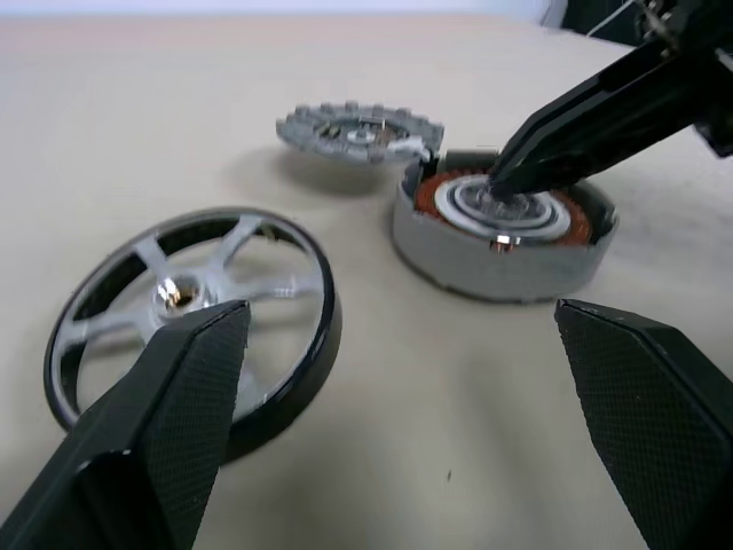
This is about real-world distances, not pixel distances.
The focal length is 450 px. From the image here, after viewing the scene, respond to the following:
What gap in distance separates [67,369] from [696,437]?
0.14 m

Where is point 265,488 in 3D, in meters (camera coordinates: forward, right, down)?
(0.109, -0.024, 0.052)

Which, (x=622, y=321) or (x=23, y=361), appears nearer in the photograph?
(x=622, y=321)

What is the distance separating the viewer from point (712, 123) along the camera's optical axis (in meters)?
0.14

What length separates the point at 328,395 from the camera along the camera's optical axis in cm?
13.4

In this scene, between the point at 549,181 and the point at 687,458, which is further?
the point at 549,181

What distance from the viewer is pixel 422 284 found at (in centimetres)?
18.2

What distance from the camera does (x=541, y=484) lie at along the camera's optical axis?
0.377 ft

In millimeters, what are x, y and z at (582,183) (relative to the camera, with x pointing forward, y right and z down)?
(205, 100, -42)

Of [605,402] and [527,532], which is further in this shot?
[527,532]

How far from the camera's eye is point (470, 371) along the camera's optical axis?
145mm

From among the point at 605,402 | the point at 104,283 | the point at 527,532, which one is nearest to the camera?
the point at 605,402

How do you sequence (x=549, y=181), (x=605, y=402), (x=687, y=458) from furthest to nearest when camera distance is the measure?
1. (x=549, y=181)
2. (x=605, y=402)
3. (x=687, y=458)

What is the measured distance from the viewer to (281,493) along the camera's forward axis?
0.356 ft

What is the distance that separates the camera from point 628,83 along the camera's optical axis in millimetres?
144

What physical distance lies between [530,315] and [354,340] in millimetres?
69

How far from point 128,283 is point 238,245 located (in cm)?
3.8

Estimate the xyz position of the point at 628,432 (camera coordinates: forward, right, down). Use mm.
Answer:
(76, 45, 27)

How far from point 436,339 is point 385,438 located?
0.147 ft

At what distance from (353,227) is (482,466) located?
12.5 cm

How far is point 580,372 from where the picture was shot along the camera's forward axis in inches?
3.68

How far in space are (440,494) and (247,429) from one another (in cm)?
5.0

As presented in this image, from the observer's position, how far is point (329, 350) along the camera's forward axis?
130 millimetres
